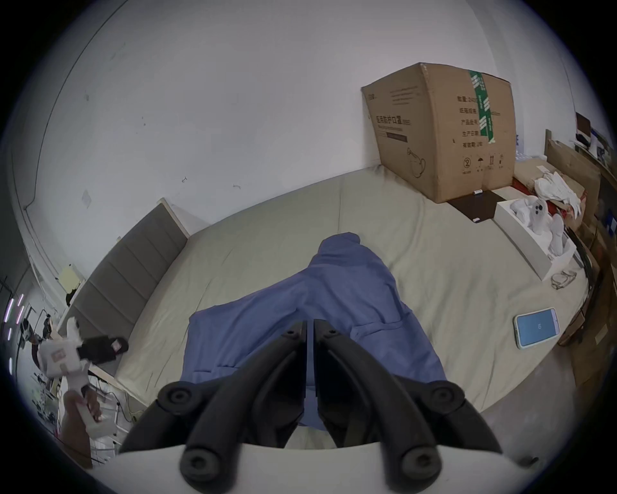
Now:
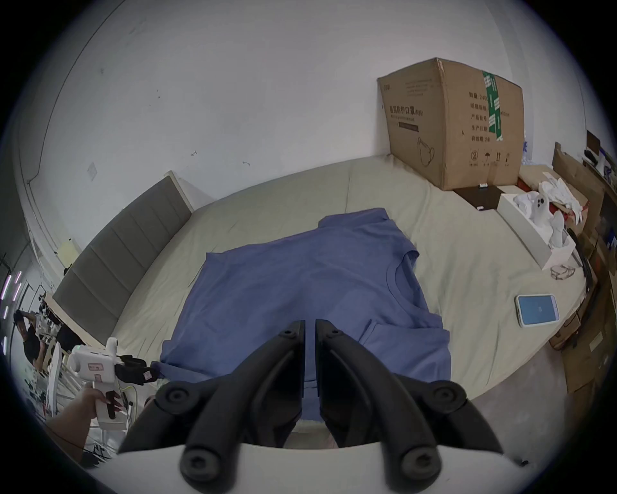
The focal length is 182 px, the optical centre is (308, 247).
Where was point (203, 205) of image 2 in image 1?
[198, 231]
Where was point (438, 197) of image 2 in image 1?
[432, 212]
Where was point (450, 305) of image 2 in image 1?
[446, 334]
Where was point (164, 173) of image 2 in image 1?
[157, 201]
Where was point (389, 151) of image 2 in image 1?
[380, 162]
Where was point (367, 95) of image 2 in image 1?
[353, 106]
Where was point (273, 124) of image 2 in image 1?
[260, 145]
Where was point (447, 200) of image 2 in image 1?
[442, 215]
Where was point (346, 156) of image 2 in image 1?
[337, 171]
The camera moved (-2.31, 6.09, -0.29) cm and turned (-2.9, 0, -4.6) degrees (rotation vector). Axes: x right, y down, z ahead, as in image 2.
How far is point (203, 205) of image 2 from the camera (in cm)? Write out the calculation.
Same point in image 1: (198, 231)
Lens distortion: too large to triangulate
Depth by eye ≈ 125.9 cm
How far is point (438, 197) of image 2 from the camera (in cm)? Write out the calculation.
Same point in image 1: (432, 212)
Lens distortion: too large to triangulate
Depth by eye ≈ 52.2 cm
